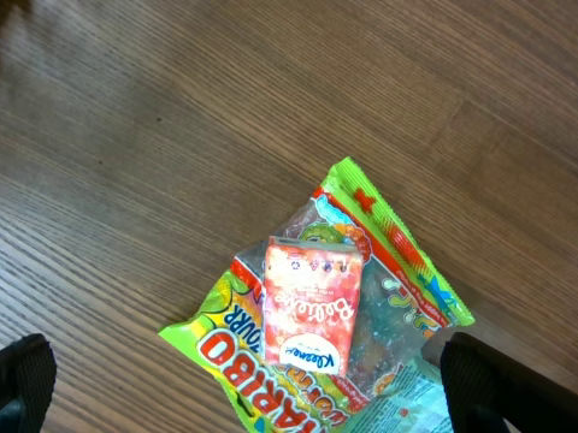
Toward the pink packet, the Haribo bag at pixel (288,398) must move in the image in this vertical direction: up.
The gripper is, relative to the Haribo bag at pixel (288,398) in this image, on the left.
